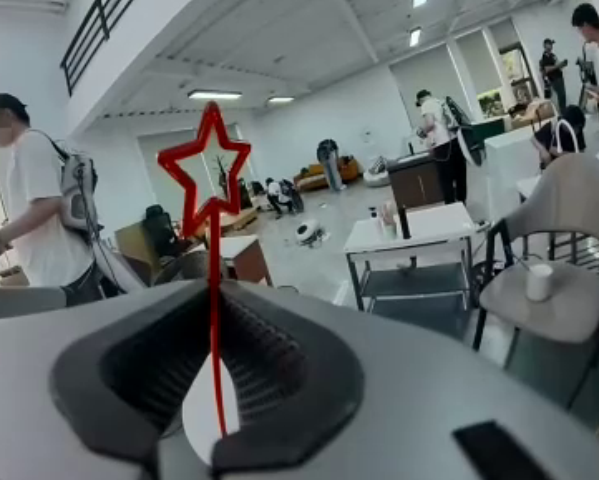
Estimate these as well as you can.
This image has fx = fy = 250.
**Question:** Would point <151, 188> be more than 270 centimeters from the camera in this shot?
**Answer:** Yes

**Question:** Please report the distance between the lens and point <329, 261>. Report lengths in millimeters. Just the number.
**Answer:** 3230

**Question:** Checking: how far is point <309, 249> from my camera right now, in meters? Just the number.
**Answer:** 3.716

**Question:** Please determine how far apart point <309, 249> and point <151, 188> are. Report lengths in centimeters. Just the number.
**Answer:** 309.0

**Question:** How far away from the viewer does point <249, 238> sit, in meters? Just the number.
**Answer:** 2.342

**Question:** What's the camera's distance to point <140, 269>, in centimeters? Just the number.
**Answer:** 161.3

